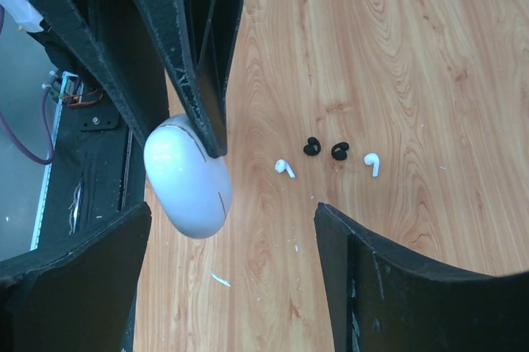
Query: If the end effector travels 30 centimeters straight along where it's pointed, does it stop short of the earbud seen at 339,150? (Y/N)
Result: N
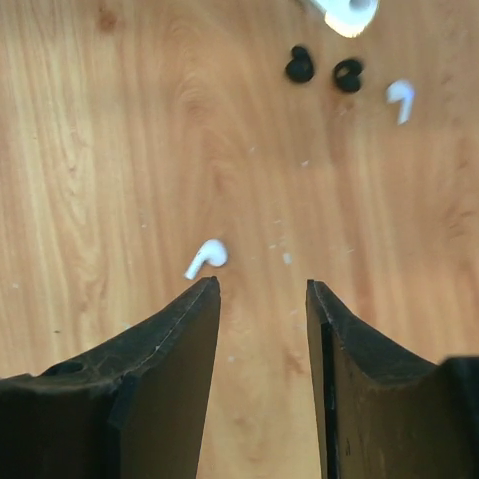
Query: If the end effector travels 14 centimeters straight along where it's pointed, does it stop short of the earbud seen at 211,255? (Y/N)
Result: N
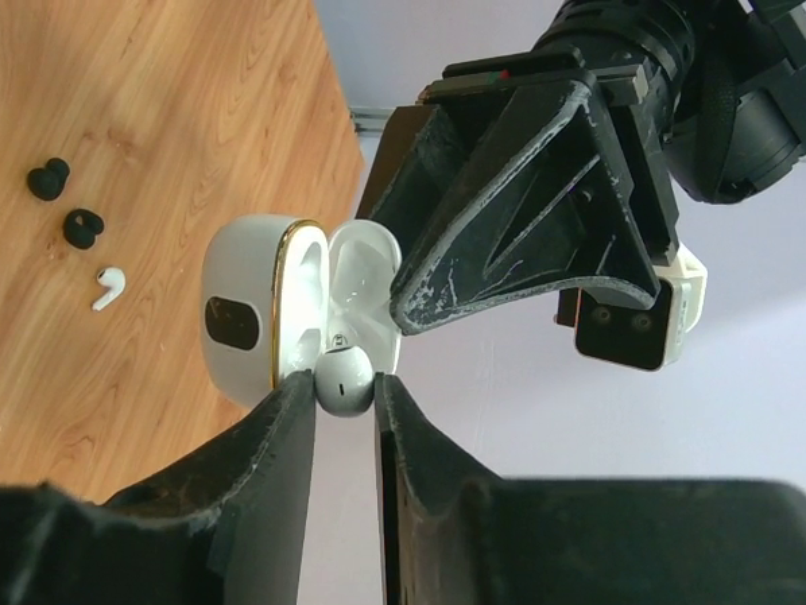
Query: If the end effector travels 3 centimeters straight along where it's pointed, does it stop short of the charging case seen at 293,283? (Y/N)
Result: N
